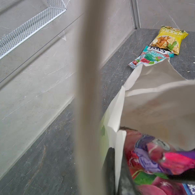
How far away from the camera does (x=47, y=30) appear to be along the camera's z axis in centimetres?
42.1

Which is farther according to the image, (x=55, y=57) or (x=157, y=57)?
(x=55, y=57)

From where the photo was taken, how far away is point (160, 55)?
0.411 meters

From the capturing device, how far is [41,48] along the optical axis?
43.2 cm

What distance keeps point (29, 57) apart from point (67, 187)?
0.414m

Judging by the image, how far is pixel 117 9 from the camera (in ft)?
1.813

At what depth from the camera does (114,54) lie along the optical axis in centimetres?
59.9

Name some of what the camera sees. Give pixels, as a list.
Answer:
- white paper bag (170, 109)

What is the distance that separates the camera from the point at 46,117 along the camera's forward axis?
547 millimetres

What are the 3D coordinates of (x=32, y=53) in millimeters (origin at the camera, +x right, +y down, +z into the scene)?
(-224, -146, 424)

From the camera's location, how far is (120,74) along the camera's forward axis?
497 millimetres

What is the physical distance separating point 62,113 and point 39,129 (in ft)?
0.370

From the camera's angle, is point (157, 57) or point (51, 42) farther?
point (51, 42)

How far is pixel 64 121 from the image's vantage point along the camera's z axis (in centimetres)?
50.4

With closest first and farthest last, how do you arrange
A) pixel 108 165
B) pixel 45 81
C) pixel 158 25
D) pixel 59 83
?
pixel 108 165
pixel 45 81
pixel 59 83
pixel 158 25

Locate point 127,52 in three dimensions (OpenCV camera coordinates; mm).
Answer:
(162, -227, 560)

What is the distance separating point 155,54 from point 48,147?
55.9 centimetres

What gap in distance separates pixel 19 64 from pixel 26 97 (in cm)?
11.9
